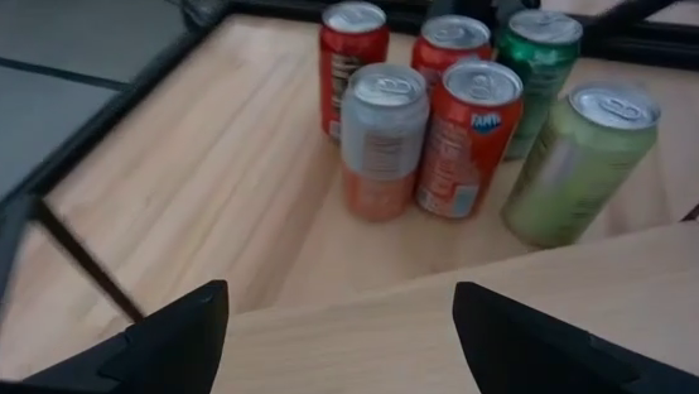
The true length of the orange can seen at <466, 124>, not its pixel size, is 129 mm.
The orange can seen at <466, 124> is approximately 55 mm in width.
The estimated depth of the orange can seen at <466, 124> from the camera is 286 mm.
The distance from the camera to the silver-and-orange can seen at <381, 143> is 299 mm.
